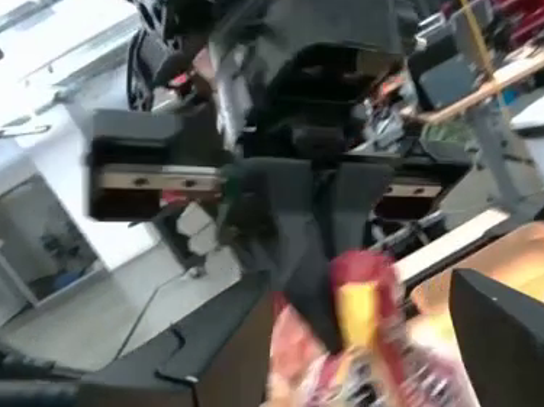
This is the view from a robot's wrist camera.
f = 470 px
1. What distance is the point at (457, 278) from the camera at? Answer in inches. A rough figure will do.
~4 inches
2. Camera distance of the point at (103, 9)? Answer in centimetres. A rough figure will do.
~424 centimetres
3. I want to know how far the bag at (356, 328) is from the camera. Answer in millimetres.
~147 millimetres
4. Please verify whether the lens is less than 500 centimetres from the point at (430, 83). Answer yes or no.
yes
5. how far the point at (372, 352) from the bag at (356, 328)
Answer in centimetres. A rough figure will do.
~1 centimetre
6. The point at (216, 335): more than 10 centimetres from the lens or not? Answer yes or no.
no
